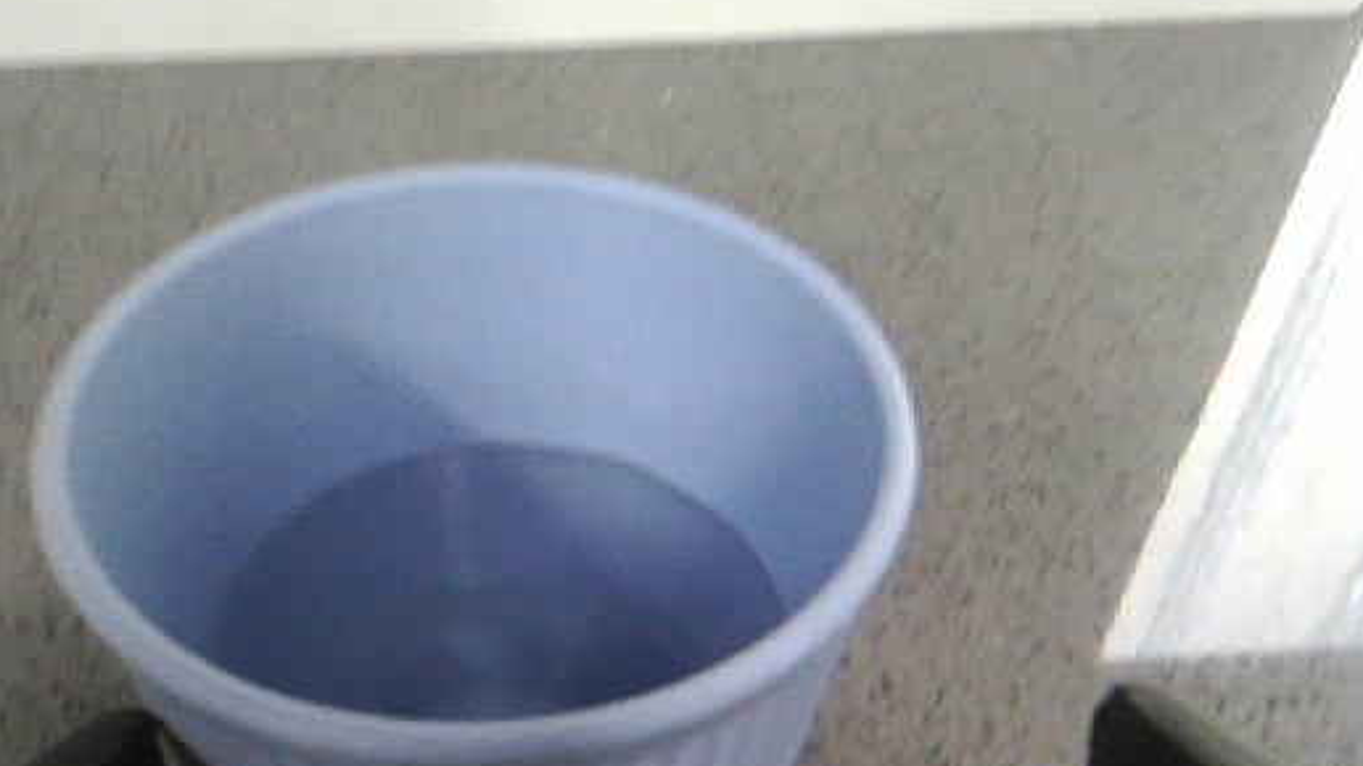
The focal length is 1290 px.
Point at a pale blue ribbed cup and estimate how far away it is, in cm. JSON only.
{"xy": [487, 629], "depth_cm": 16.4}
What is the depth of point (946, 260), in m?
0.327
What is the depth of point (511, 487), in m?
0.162
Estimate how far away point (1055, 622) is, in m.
0.247
